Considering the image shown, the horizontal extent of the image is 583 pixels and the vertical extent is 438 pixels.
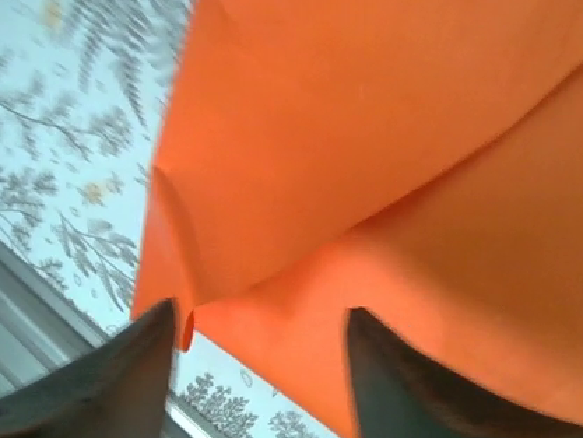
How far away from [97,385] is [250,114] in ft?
0.50

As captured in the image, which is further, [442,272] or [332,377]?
[332,377]

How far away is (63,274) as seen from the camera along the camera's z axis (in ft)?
0.97

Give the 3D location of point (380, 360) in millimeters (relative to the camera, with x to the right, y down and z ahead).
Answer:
(17, 27, 103)

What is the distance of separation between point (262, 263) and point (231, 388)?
0.221 feet

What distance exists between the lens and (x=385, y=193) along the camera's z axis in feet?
0.67

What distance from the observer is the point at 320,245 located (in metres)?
0.22

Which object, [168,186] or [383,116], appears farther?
[168,186]

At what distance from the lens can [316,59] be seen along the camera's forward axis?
0.695 feet

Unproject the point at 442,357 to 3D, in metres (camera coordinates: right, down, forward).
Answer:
(0.055, 0.051, 0.202)

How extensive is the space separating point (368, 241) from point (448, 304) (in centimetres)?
3.7

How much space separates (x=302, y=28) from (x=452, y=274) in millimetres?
108

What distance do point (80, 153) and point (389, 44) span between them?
6.66 inches

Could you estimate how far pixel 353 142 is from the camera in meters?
0.21

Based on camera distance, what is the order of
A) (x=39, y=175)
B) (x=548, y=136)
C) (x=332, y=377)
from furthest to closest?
(x=39, y=175) → (x=332, y=377) → (x=548, y=136)

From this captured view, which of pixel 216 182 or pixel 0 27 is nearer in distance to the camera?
pixel 216 182

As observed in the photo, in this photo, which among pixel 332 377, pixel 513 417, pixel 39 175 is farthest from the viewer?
pixel 39 175

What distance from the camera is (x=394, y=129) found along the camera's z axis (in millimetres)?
202

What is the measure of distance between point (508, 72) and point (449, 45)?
21 millimetres

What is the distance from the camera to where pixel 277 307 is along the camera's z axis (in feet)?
0.75

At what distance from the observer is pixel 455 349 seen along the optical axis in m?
0.20

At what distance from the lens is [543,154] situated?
0.609 feet

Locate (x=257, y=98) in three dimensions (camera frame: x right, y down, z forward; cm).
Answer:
(-1.4, -4.8, 22.0)
